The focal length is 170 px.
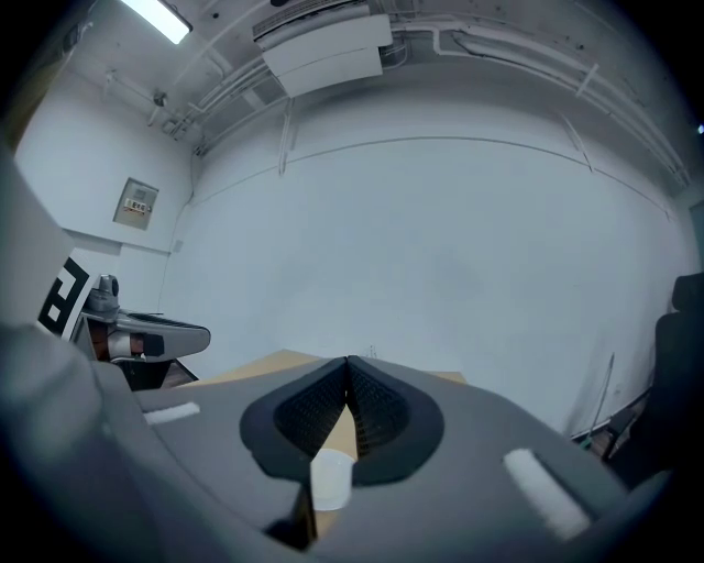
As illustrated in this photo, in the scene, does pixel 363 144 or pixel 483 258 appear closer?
pixel 483 258

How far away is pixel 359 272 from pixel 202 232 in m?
1.673

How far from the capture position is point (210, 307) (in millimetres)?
1122

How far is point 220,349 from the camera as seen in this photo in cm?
102.9

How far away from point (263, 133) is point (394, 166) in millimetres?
1618

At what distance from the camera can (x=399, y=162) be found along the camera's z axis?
882 millimetres

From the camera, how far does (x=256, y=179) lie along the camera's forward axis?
3.983ft

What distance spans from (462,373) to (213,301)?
1.723 m

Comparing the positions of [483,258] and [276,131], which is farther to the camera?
[276,131]

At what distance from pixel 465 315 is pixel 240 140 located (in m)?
2.848

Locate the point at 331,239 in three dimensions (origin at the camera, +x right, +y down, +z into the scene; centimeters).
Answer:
(-11.3, -22.0, 92.4)

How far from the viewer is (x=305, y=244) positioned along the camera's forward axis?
964mm

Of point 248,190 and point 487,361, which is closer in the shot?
point 487,361

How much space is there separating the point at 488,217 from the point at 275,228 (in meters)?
1.280

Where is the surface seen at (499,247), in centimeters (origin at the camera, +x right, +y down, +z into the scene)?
(73.3, -14.8, 65.7)

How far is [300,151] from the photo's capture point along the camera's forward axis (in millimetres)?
1110

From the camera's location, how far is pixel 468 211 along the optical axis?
28.74 inches

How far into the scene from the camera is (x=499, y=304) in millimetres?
627

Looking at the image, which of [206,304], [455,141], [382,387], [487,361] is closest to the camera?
[382,387]

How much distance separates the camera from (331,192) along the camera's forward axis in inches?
38.43

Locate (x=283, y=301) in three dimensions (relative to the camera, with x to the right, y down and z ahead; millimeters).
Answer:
(-408, 143, 946)

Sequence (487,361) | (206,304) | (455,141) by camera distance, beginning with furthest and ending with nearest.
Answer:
(206,304), (455,141), (487,361)

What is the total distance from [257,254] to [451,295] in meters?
1.189
